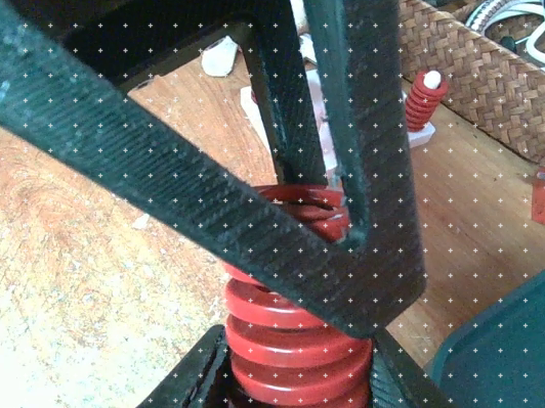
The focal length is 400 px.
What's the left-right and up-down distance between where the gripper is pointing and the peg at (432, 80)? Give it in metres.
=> 0.112 meters to the right, then 0.015 meters up
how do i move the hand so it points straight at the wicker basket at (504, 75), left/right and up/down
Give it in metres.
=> 0.184 meters to the right, then 0.017 meters up
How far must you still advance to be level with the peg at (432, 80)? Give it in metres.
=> Roughly 0.286 meters
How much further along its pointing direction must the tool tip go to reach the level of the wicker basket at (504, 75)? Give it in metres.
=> Roughly 0.308 meters
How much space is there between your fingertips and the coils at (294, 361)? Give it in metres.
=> Roughly 0.026 meters
